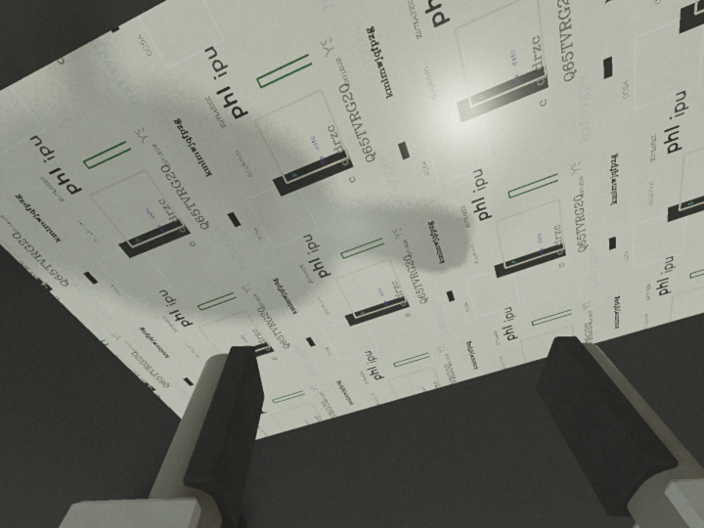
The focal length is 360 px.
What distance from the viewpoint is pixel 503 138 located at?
13.8 centimetres

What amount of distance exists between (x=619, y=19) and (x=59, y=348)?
0.916 feet

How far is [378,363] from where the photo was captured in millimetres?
198

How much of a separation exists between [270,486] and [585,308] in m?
0.237

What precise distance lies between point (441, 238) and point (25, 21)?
0.540ft

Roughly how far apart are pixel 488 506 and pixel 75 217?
33.4cm

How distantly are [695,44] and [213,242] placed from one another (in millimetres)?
193

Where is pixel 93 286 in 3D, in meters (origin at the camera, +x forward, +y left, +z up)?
(0.167, 0.120, -0.010)

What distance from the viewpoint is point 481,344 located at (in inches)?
7.59

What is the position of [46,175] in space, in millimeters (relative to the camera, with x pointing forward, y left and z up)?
(140, 119, 34)

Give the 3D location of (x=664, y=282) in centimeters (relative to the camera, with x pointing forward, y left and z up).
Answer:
(17.5, -15.2, -0.9)

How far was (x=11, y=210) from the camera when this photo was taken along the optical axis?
0.482ft

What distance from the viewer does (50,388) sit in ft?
0.660

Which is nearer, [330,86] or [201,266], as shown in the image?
[330,86]

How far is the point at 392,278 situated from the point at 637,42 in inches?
4.83

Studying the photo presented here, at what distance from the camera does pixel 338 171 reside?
0.143 metres

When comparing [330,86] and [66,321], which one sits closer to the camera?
[330,86]

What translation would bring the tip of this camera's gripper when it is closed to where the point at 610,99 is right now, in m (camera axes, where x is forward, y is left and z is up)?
(0.021, -0.079, 0.092)

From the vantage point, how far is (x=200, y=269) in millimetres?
164

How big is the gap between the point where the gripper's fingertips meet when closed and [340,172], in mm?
78

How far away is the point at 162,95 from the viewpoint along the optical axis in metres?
0.127

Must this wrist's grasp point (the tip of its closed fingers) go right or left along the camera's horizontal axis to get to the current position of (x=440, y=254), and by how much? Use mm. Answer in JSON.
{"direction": "right", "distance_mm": 25}

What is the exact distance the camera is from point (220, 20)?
11.6 cm
